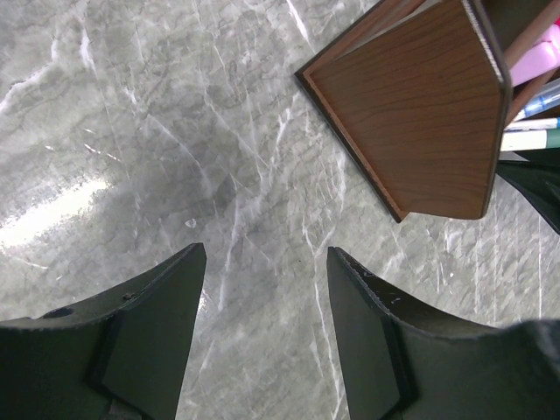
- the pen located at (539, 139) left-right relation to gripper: right
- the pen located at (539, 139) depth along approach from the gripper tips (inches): 4.2
